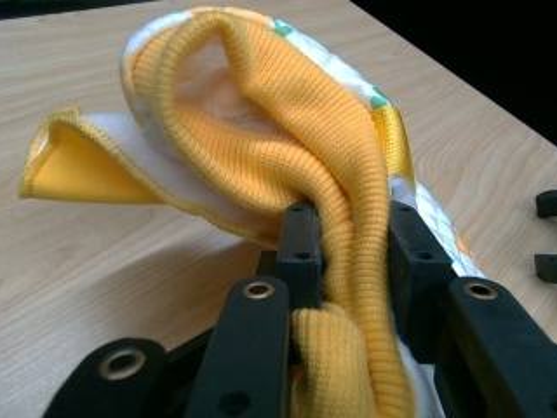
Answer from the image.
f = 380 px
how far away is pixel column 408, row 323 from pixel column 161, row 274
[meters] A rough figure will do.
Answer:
They're about 0.17 m apart.
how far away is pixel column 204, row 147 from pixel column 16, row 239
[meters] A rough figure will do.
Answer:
They're about 0.17 m apart.
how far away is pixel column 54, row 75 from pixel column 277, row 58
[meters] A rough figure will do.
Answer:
They're about 0.27 m apart.
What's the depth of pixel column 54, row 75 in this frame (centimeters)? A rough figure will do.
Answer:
I'd say 30 cm.
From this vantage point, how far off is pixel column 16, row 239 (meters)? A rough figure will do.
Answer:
Depth: 0.22 m.
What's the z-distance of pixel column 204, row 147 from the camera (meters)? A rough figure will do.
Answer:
Roughly 0.10 m.
